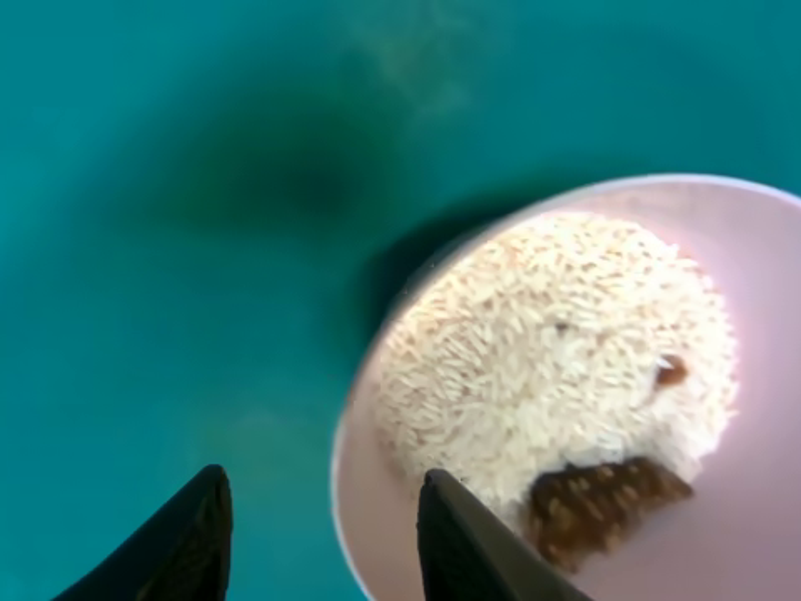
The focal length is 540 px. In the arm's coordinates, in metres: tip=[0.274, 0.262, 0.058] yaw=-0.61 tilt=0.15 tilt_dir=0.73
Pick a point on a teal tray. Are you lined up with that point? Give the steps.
Teal tray: at (132, 169)
Spot straight below the gripper: (315, 355)
Gap right in the image ≈ -0.049 m
Gap up in the image ≈ 0.052 m
Image right, in the arm's axes = (cos(yaw), sin(yaw)) = (cos(-0.61), sin(-0.61)) = (0.820, -0.573)
Image up, in the arm's axes = (-sin(yaw), cos(yaw)) = (0.573, 0.820)
Move = gap right × image right + gap up × image up = -0.049 × (0.820, -0.573) + 0.052 × (0.573, 0.820) = (-0.010, 0.071) m
Target = tip + move = (0.274, 0.262) + (-0.010, 0.071) = (0.264, 0.333) m
Distance to move = √((-0.010)² + 0.071²) = 0.072 m
Lined up (within 0.02 m)? 0.072 ≥ 0.02, so no
